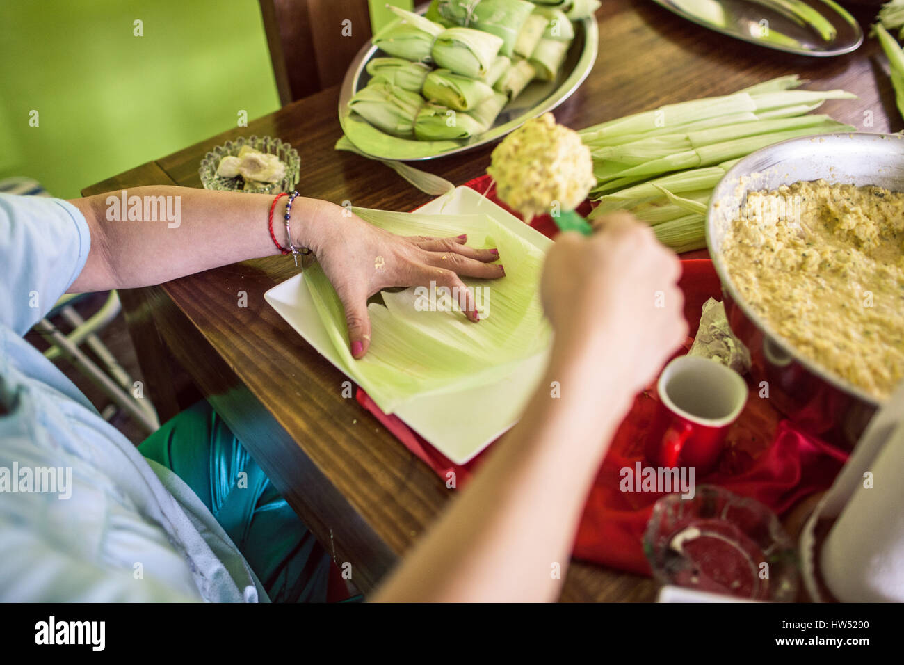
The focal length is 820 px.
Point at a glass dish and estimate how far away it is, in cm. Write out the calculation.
Location: (722, 547)
Opposite edges: (647, 523), (795, 570)
Span in the image = sqrt((795 - 647)^2 + (570 - 523)^2) = 155 px
True span: about 11.5 cm
Distance = focal length * true span / span in the image = 820 * 11.5 / 155 = 60.8 cm
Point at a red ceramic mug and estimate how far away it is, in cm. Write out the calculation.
Location: (695, 412)
Opposite edges: (670, 468), (715, 361)
Span in the image = sqrt((715 - 670)^2 + (468 - 361)^2) = 116 px
True span: about 9.3 cm
Distance = focal length * true span / span in the image = 820 * 9.3 / 116 = 65.7 cm
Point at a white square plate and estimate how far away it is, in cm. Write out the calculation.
Location: (448, 409)
Opposite edges: (299, 273), (505, 428)
Span in the image = sqrt((505 - 299)^2 + (428 - 273)^2) = 258 px
True span: about 23.0 cm
Distance = focal length * true span / span in the image = 820 * 23.0 / 258 = 73.1 cm
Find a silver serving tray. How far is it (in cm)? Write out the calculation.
Location: (505, 119)
Opposite edges: (343, 130), (592, 67)
Span in the image = sqrt((592 - 343)^2 + (130 - 67)^2) = 257 px
True span: about 34.9 cm
Distance = focal length * true span / span in the image = 820 * 34.9 / 257 = 111.4 cm
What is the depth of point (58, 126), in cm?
154.7
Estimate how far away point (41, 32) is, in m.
1.441
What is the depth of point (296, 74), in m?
1.259
